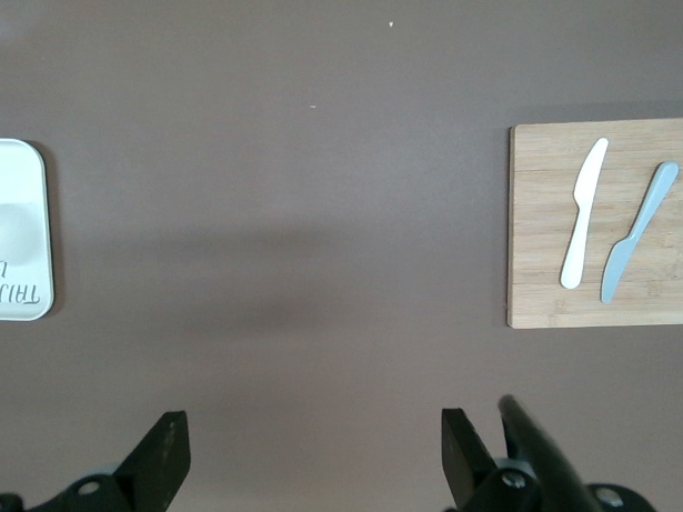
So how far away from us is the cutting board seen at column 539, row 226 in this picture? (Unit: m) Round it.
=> 0.50 m
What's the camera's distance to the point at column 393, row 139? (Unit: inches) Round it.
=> 20 in
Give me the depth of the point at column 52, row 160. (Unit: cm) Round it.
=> 51 cm
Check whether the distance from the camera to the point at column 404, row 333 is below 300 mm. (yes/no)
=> no
